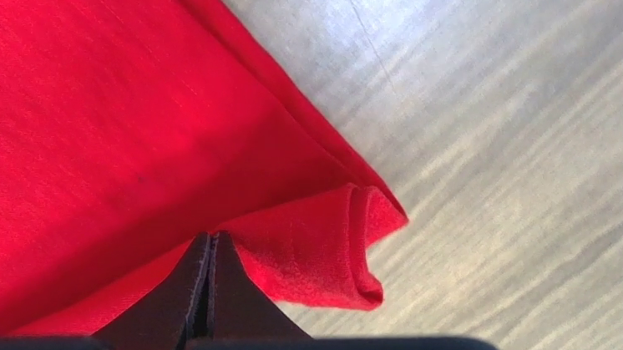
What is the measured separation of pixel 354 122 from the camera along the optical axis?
180 millimetres

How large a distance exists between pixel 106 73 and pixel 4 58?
3.0cm

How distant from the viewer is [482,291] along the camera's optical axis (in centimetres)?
22.8

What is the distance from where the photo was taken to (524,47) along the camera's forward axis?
178mm

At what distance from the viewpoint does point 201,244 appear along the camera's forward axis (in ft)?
0.432

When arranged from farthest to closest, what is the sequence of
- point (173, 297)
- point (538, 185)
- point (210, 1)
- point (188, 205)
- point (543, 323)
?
1. point (543, 323)
2. point (538, 185)
3. point (188, 205)
4. point (210, 1)
5. point (173, 297)

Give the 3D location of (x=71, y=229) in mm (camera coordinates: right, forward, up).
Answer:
(-83, 180, -19)

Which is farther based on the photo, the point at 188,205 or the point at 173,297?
the point at 188,205

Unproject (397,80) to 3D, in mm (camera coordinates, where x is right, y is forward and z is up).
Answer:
(26, 176, 29)

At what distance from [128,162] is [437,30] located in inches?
4.11

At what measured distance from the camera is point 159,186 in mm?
178

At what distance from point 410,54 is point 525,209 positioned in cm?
7.8

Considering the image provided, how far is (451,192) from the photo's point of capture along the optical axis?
0.658 feet

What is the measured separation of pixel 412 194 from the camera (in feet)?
0.651

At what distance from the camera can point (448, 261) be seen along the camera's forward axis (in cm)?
21.7

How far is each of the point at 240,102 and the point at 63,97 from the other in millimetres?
54

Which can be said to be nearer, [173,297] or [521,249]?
[173,297]

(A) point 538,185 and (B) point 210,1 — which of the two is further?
(A) point 538,185

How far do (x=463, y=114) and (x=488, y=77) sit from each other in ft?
0.046

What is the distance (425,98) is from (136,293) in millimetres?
119

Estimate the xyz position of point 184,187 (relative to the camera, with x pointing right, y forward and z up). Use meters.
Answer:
(-0.043, 0.179, -0.004)

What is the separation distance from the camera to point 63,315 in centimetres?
19.2

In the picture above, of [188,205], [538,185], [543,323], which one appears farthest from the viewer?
[543,323]
